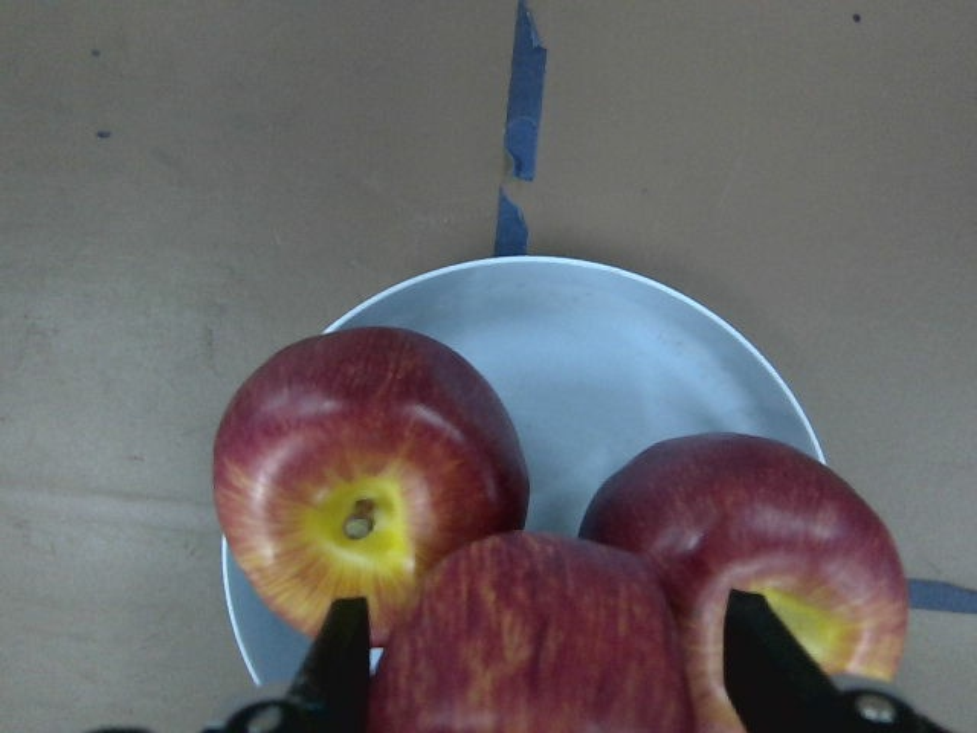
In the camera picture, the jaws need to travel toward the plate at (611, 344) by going up.
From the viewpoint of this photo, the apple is 11.7 centimetres away.
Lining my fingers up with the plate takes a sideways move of 2.4 centimetres right.
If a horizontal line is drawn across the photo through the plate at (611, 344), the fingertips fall below it.
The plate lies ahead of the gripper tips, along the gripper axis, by 5.8 centimetres.
